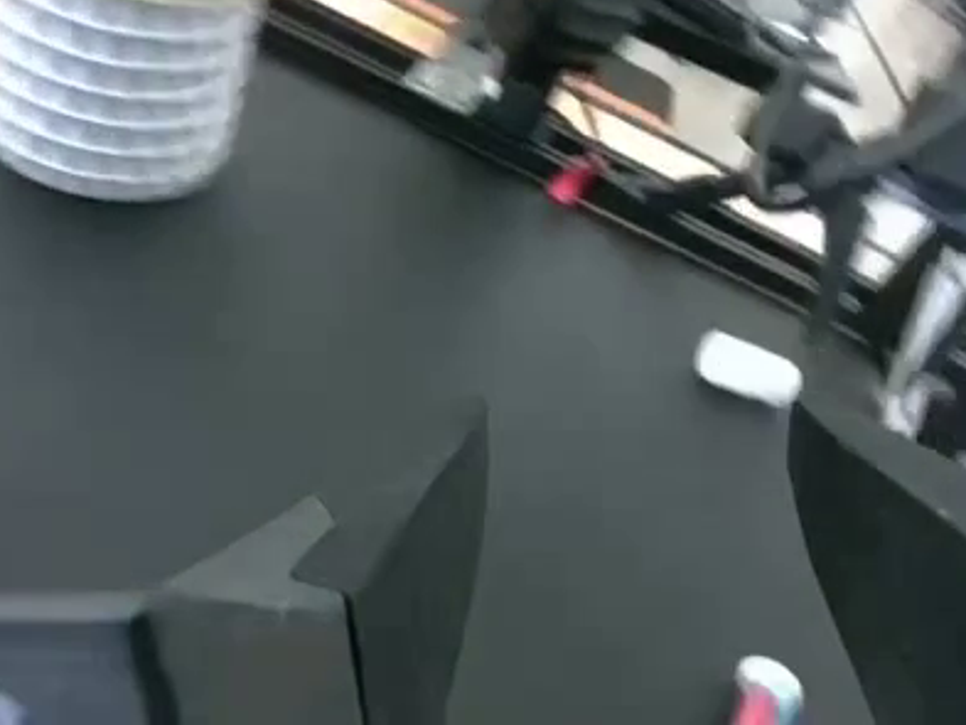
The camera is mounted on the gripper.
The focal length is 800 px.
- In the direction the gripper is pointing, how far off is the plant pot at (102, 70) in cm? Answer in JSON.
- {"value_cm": 29.1}
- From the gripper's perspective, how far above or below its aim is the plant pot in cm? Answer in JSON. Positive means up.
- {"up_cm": 2.6}
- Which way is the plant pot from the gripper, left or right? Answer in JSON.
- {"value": "left"}
